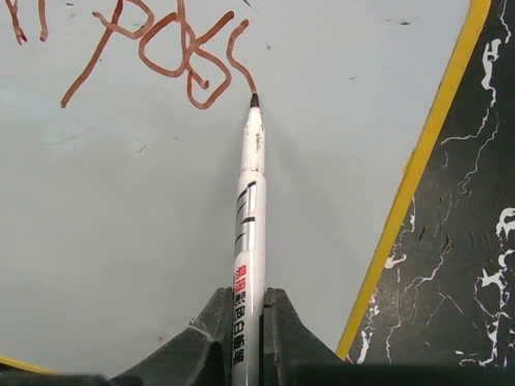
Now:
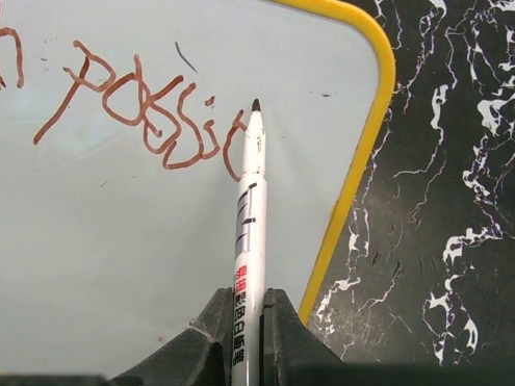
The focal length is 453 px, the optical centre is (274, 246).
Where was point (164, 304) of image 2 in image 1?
[207, 285]
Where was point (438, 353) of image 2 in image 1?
[492, 334]
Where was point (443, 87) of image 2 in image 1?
[495, 42]
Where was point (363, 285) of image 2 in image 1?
[409, 263]
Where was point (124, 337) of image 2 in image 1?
[162, 321]
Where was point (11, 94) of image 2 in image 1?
[34, 49]
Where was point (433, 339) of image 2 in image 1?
[486, 320]
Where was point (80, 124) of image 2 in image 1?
[114, 79]
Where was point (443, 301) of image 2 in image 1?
[497, 278]
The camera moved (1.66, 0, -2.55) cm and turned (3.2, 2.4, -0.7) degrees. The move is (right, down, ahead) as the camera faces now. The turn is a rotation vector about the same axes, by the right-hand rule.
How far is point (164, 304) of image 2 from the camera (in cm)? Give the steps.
In image 1: (207, 285)
Lens distortion: small
With the camera's turn undone = (207, 285) rotated by (-3.2, -2.4, 0.7) degrees = (186, 310)
Shift in x = 186 − 164 = 22 px
Pixels from centre = 186 − 274 = -88 px
Depth = (focal length × move right − pixels from centre × move ahead) ÷ shift = (453 × 1.66 − (-88) × (-2.55)) ÷ 22 = (751.98 − 224.4) ÷ 22 = 527.58 ÷ 22 = 24.0 cm
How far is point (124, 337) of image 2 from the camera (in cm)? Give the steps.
In image 1: (162, 321)
Lens distortion: small
With the camera's turn undone = (162, 321) rotated by (-3.2, -2.4, 0.7) degrees = (139, 347)
Shift in x = 139 − 124 = 15 px
Pixels from centre = 139 − 274 = -135 px
Depth = (focal length × move right − pixels from centre × move ahead) ÷ shift = (453 × 1.66 − (-135) × (-2.55)) ÷ 15 = (751.98 − 344.25) ÷ 15 = 407.73 ÷ 15 = 27.2 cm
